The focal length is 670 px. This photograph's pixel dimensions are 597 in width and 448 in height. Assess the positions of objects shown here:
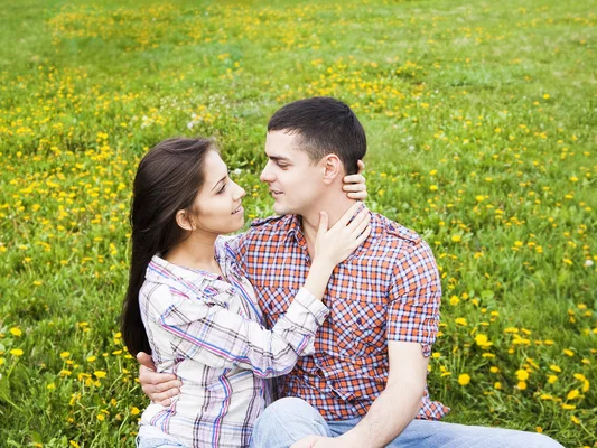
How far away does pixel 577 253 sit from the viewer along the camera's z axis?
496cm

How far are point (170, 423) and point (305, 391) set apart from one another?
57 cm

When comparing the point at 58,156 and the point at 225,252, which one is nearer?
the point at 225,252

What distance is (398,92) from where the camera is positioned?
9.19 meters

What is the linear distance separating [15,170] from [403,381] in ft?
17.9

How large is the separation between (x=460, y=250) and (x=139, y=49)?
31.7 feet

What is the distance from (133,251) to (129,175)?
12.6ft

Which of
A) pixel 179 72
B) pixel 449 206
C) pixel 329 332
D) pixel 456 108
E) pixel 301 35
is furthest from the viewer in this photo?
pixel 301 35

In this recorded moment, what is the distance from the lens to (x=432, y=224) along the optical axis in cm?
543

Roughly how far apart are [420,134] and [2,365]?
5.20 m

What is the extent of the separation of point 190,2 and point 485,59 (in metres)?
10.2

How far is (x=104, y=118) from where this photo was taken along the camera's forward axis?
26.7ft

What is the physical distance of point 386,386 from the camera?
8.15 ft

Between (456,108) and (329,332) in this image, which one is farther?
(456,108)

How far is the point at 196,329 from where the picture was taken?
96.6 inches

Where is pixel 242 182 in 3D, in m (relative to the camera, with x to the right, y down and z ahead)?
(-0.53, -0.40, 6.30)

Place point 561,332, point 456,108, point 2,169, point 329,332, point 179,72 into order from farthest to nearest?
point 179,72
point 456,108
point 2,169
point 561,332
point 329,332

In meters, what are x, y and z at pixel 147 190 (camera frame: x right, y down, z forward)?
(-0.61, -0.13, 2.69)

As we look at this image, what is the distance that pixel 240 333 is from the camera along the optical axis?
96.5 inches

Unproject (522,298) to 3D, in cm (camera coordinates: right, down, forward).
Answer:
(150, 50, 449)

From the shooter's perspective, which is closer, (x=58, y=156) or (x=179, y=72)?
(x=58, y=156)

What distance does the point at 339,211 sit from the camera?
2897mm

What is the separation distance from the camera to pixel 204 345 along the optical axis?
8.07 ft
